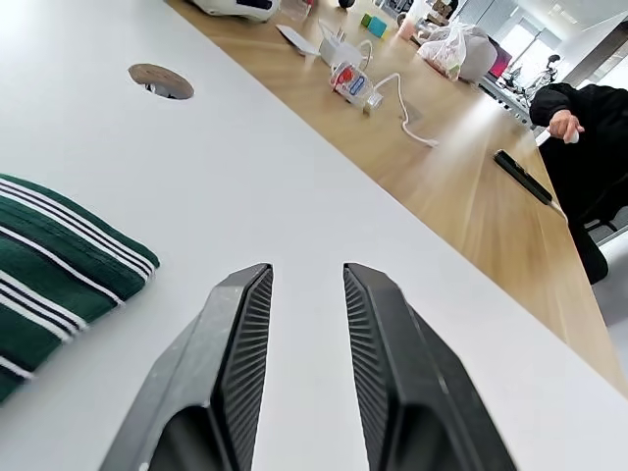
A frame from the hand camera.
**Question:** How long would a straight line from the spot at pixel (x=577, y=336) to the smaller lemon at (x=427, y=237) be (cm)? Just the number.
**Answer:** Not in frame.

**Question:** does the spot at pixel (x=64, y=291) sit closer to the lens than the spot at pixel (x=502, y=457) does
**Answer:** Nope.

**Question:** I'd like the distance from the camera to the spot at pixel (x=34, y=212). (Unit: cm) Just the number.
**Answer:** 13.2

**Question:** Locate a long pale wooden desk and estimate the distance from the camera (cm).
**Answer:** (x=462, y=197), 44.2 cm

